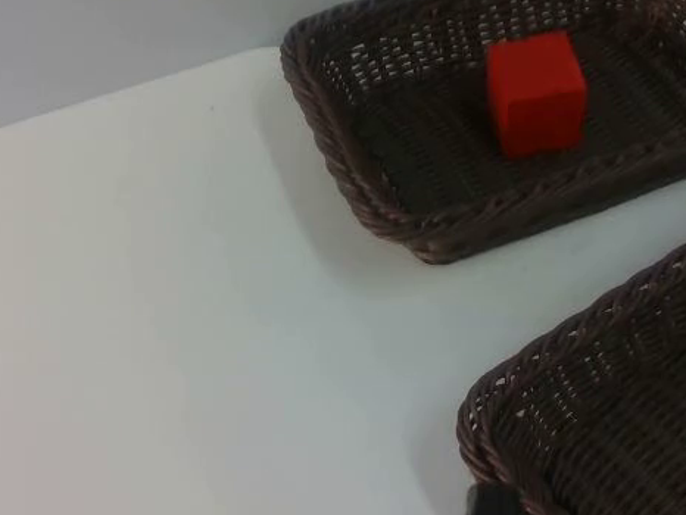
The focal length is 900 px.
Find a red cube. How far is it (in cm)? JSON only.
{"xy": [536, 86], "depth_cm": 52.8}
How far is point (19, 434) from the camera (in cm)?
48.9
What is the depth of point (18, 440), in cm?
48.7
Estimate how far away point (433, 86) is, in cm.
60.5
